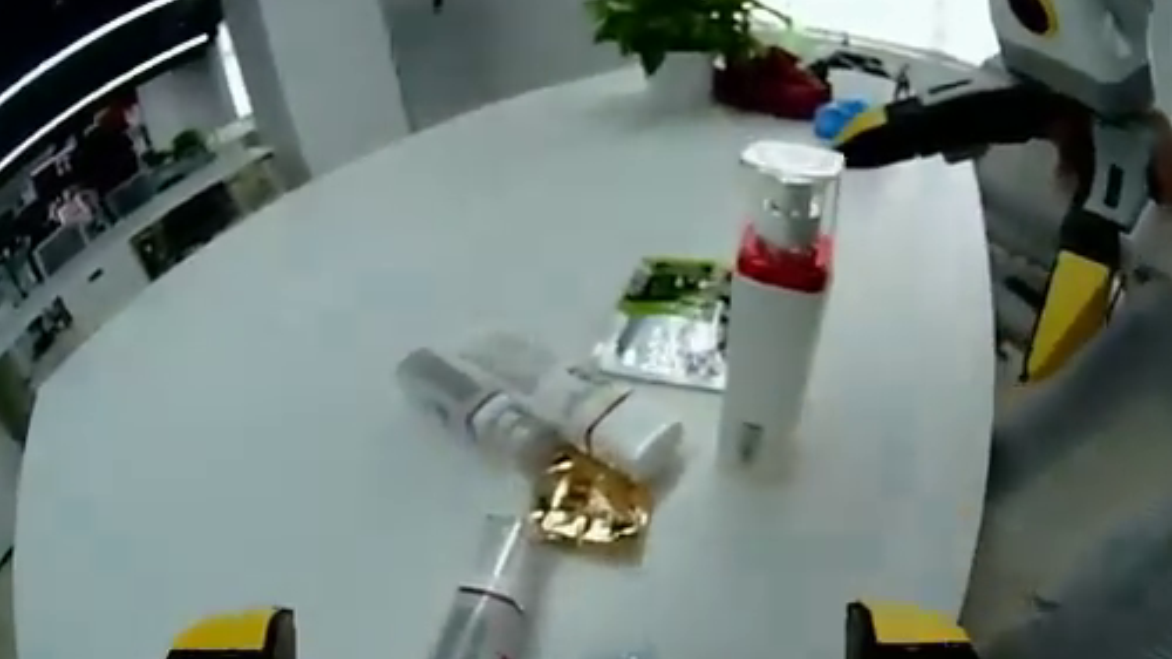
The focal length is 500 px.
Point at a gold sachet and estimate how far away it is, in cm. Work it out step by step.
Location: (587, 503)
Endpoints: (532, 490), (649, 515)
Size in pixels = √((649 - 532)² + (515 - 490)²) = 120 px
Physical size ≈ 6.3 cm
Depth = focal length · physical size / size in pixels = 500 · 6.3 / 120 = 26.2 cm
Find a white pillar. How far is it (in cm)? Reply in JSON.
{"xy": [315, 85], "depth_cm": 196.3}
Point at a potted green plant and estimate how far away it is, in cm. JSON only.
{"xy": [685, 15], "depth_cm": 66.5}
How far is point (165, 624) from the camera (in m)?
0.221
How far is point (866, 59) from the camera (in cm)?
94.9
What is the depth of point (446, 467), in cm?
28.7
